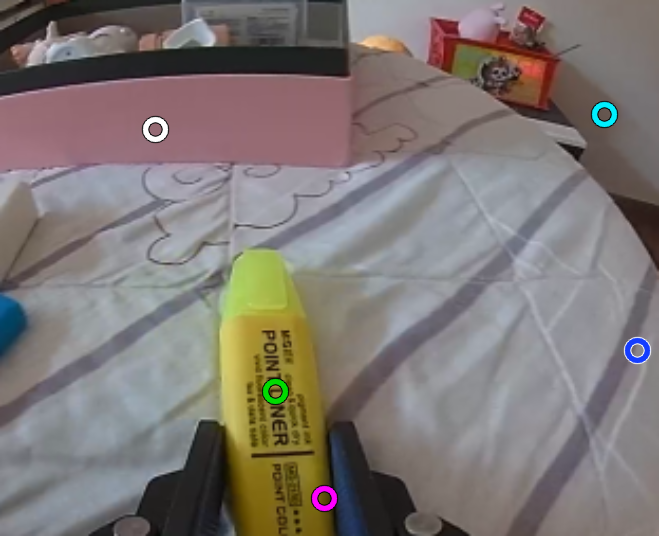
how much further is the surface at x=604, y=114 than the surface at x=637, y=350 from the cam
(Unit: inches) 49.0 inches
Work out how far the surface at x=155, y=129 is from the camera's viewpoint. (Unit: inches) 8.7 inches
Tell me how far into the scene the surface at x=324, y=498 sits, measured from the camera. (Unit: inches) 3.8 inches
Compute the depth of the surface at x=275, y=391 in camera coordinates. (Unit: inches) 4.4 inches
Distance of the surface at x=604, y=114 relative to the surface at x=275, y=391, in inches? 66.8 inches
